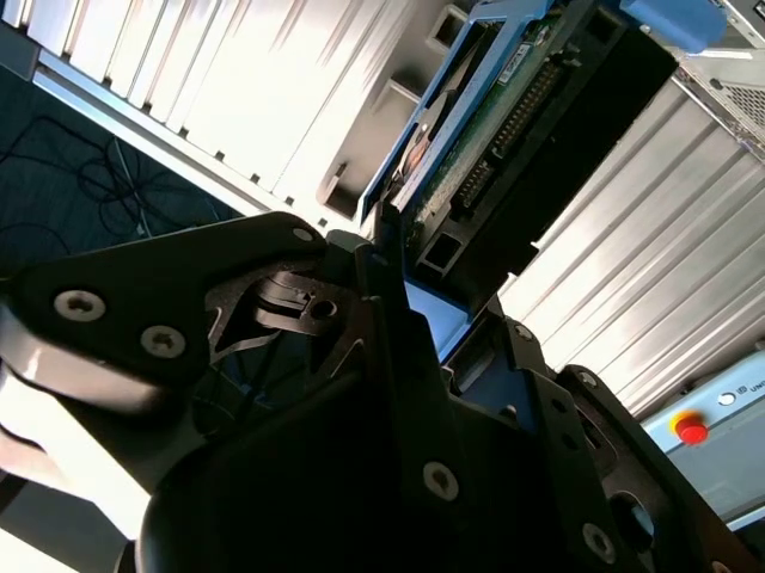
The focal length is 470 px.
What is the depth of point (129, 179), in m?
1.340
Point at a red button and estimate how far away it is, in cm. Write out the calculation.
Location: (691, 430)
Opposite edges: (684, 418), (699, 443)
Apparent size = √((699 − 684)² + (443 − 418)²) = 29 px
Actual size ≈ 3.0 cm
Distance = focal length × actual size / apparent size = 470 × 3.0 / 29 = 48.6 cm
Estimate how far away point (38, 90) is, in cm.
124.3
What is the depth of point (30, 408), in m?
0.069
